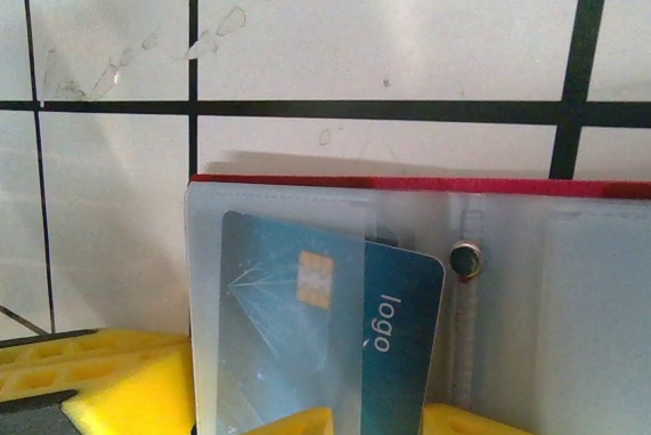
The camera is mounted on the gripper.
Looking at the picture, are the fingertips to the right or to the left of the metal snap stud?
Left
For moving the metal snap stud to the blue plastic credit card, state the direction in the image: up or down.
Down
